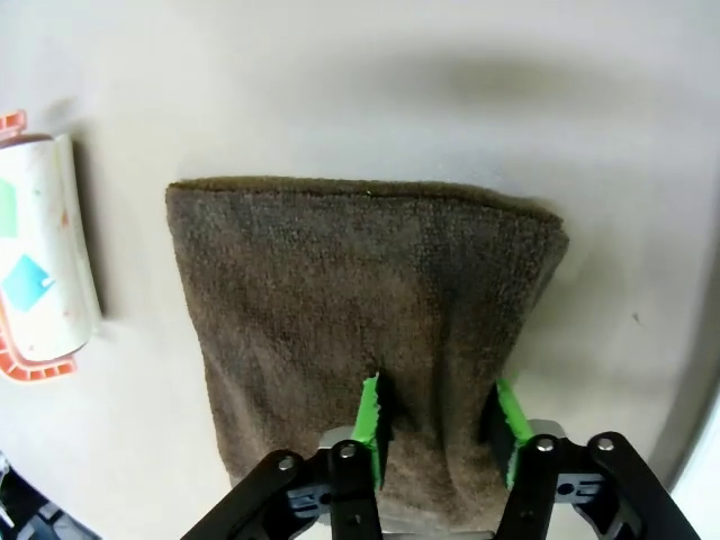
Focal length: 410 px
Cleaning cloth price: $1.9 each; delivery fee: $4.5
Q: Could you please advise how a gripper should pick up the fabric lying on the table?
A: Pinch a fold of the fabric gently between both fingers, then lift it slowly so it doesn't slip.
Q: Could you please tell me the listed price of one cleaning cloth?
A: $1.9 each
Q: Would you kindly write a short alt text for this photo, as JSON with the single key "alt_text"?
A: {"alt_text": "A robot gripper with green-edged fingers over a brown cloth on a pale surface"}
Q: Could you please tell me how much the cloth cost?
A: Sorry, the photo can't tell me that.
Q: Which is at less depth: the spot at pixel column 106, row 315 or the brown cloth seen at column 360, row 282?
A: brown cloth seen at column 360, row 282
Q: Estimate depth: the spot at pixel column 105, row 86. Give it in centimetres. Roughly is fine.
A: 15
